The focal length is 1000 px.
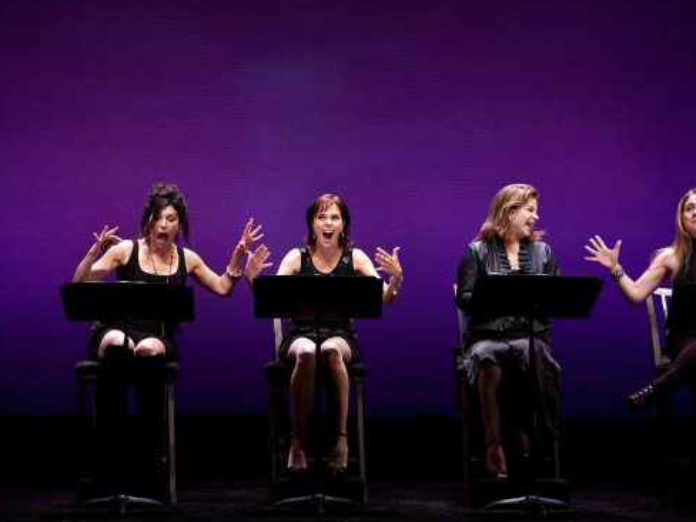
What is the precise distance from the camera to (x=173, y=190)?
4.69 metres

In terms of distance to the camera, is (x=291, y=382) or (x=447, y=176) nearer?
(x=291, y=382)

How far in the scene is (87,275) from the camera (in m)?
4.54

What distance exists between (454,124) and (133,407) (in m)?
2.28

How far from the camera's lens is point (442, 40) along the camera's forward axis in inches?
215

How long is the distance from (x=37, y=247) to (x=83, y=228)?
258 mm

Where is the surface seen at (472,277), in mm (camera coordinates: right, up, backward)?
(552, -73, -4432)

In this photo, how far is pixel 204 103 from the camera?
17.8 feet

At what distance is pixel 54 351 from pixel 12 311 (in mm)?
308

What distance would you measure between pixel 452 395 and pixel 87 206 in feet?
7.20

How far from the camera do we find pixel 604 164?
17.7 ft

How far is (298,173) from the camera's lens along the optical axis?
5402 mm

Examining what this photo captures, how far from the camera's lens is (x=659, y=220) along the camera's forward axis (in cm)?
538

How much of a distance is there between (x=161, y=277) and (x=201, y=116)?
1215 millimetres

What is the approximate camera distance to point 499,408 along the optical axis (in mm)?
4416

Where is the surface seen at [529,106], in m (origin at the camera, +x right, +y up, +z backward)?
(0.98, 0.84, -5.44)

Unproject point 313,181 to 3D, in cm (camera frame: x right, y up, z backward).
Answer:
(-19, 43, -540)

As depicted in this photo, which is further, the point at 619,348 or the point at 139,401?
the point at 619,348

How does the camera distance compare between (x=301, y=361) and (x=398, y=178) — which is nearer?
(x=301, y=361)

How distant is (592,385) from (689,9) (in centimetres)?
211

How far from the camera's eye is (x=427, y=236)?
5383 mm
